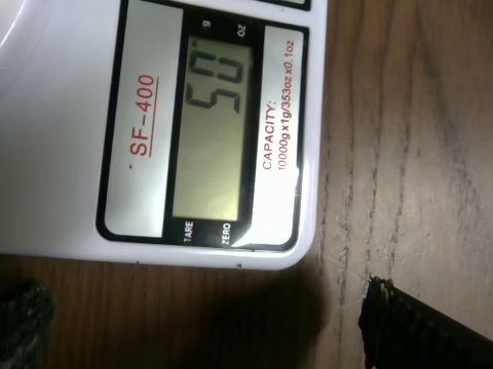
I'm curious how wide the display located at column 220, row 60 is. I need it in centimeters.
1.9 cm
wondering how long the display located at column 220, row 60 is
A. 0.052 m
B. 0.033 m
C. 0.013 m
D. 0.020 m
A
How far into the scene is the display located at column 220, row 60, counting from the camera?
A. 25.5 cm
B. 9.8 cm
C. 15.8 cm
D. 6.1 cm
B
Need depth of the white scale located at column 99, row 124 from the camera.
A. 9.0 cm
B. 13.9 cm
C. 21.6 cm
A
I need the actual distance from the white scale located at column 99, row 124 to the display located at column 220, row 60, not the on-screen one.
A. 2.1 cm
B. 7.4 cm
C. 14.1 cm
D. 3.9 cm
D
